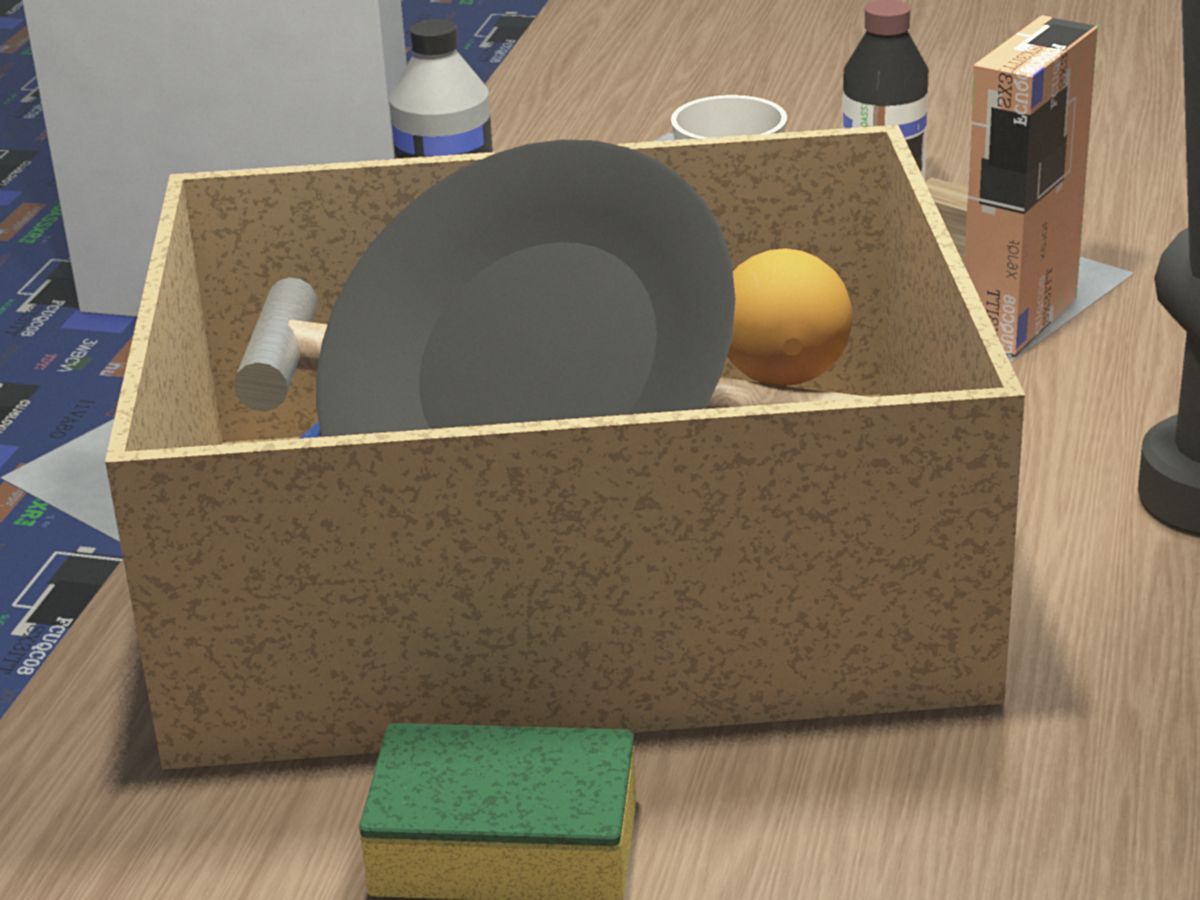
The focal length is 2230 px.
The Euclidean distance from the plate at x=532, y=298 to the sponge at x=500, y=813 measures 288 mm.
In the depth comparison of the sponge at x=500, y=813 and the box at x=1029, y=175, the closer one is the sponge.
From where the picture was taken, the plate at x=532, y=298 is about 1121 mm away.
